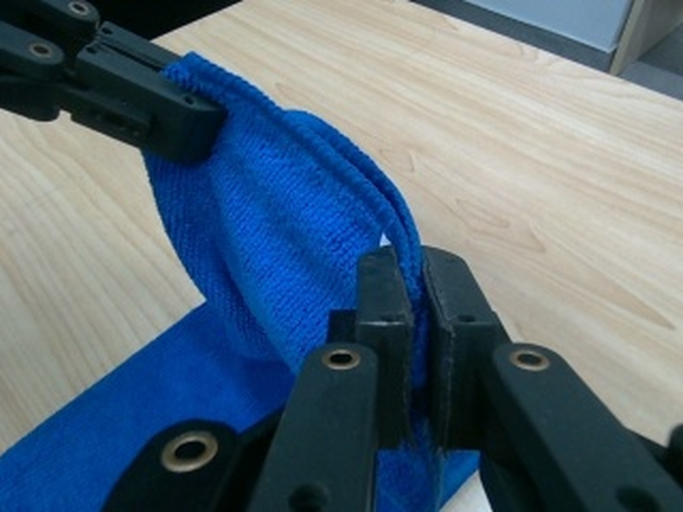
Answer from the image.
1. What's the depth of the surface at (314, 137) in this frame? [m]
I'd say 0.114 metres.
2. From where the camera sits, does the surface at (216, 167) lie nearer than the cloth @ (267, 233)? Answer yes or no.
no
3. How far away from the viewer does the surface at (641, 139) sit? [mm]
303 millimetres.
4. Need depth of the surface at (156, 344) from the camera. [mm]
About 238 millimetres from the camera.
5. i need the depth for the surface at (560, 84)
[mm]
I'd estimate 351 millimetres.
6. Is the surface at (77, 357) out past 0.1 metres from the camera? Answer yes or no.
yes
